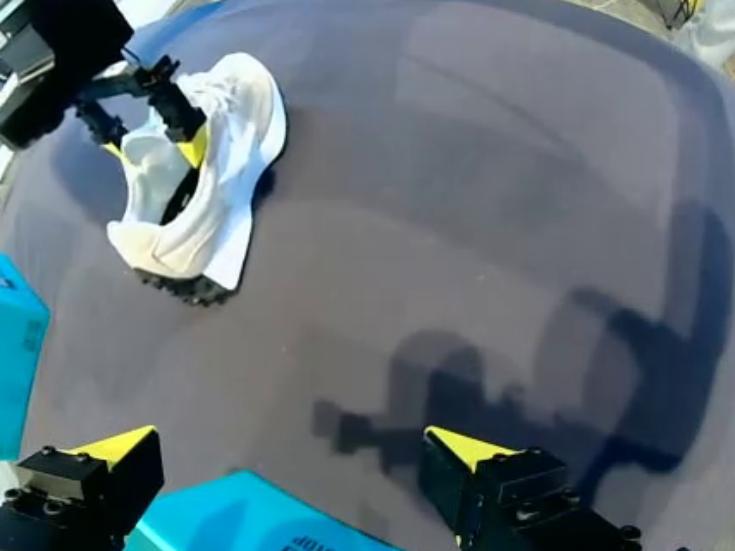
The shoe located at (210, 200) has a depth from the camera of 28 centimeters.
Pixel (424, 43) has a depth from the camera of 36 centimeters.
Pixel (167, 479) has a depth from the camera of 28 centimeters.
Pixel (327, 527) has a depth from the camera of 23 centimeters.
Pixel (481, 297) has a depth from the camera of 27 centimeters.
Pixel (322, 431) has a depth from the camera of 27 centimeters.
